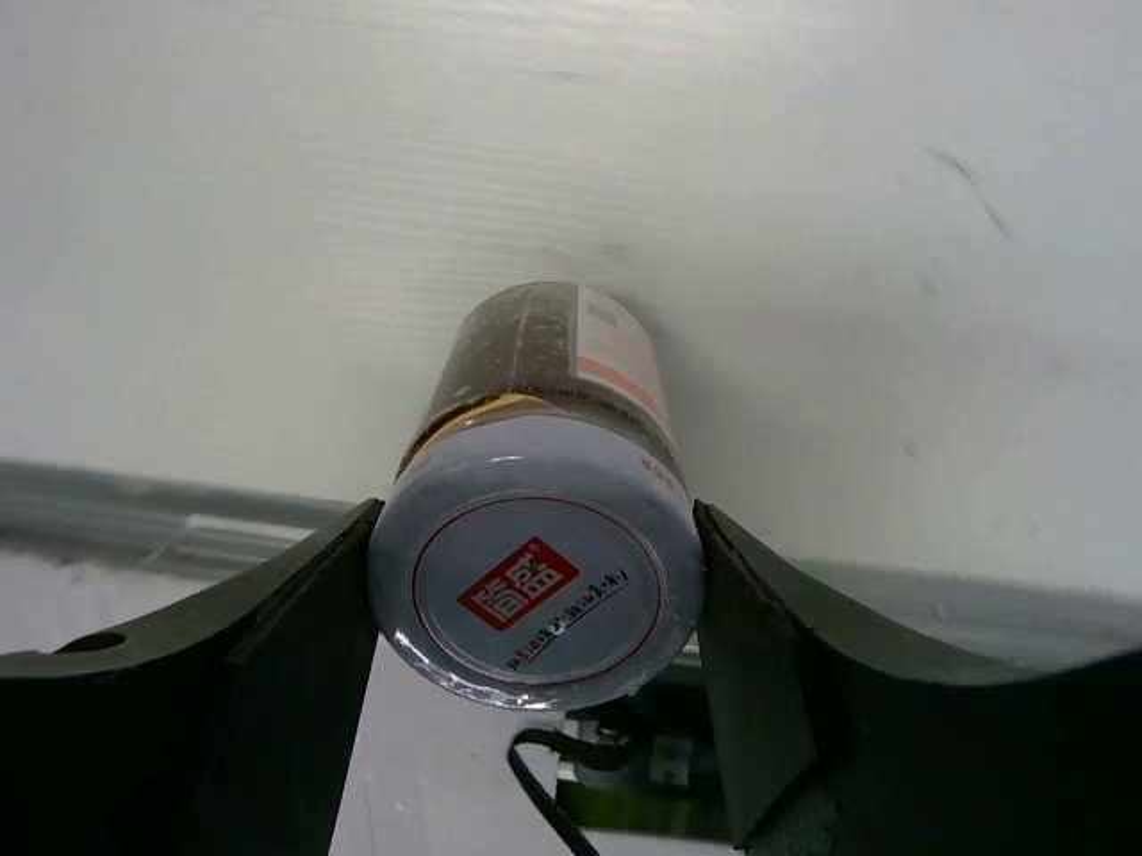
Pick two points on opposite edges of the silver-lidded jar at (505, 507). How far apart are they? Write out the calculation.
Real size ≈ 5.5 cm
Opposite edges: (372, 540), (677, 465)
Size in the image = sqrt((677 - 372)^2 + (540 - 465)^2) = 314 px
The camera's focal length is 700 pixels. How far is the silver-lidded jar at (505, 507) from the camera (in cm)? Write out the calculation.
Distance from the camera = focal length * real size / size in the image = 700 * 5.5 / 314 = 12.3 cm
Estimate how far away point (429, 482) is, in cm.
11.4
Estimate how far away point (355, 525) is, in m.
0.124
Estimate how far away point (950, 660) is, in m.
0.068
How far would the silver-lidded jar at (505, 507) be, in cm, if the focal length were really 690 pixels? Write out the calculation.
Distance from the camera = focal length * real size / size in the image = 690 * 5.5 / 314 = 12.1 cm
